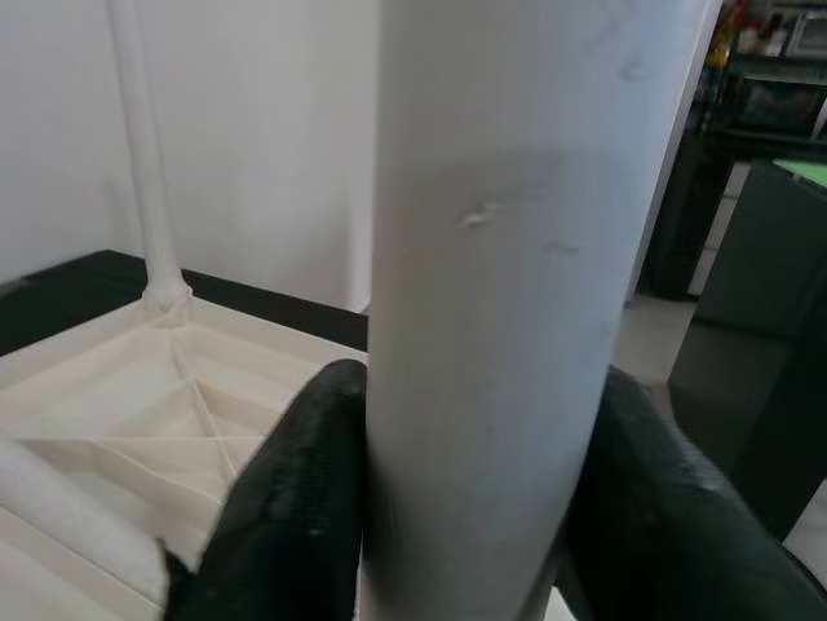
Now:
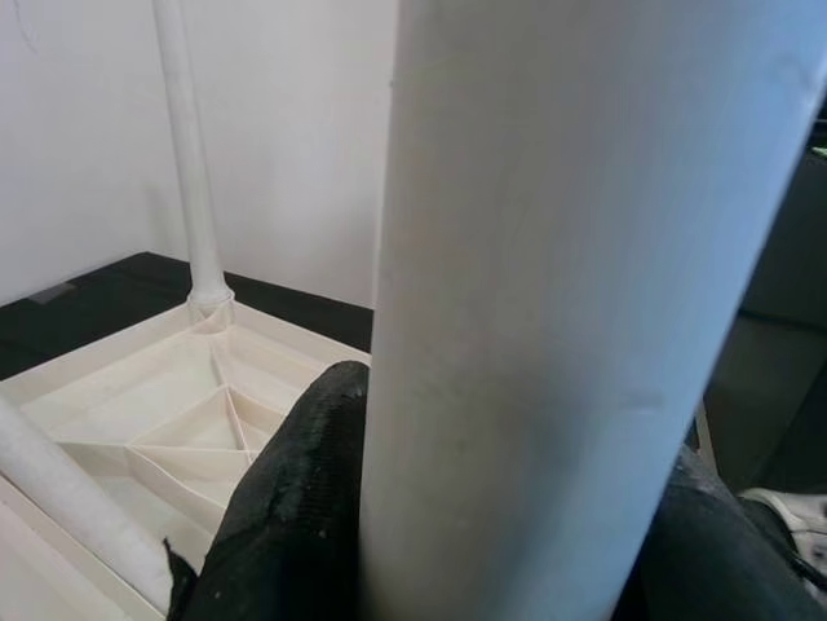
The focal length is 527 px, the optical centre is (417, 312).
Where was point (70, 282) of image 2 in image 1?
[25, 279]
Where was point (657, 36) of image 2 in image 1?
out of view
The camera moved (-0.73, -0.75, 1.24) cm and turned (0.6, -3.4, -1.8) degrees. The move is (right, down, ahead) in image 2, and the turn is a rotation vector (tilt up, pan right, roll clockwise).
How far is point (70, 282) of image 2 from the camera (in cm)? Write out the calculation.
In image 1: (25, 279)
Lens distortion: small
Corrected for the turn = (25, 279) rotated by (-0.6, 3.4, 1.8) degrees = (73, 274)
Shift in y = 274 − 282 = -8 px, too small to triangulate
Depth ≈ 67.5 cm
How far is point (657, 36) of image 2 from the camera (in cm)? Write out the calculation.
In image 1: out of view, so can't triangulate
Depth ≈ 4.3 cm
